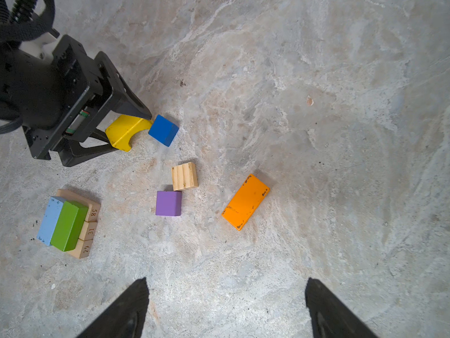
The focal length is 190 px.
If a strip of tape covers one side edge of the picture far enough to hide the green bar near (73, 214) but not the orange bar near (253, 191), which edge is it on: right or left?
left
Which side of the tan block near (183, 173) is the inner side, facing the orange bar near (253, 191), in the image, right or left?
right
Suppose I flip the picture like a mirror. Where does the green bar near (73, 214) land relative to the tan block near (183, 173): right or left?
right
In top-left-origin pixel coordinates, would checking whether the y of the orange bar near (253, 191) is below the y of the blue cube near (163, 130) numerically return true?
no
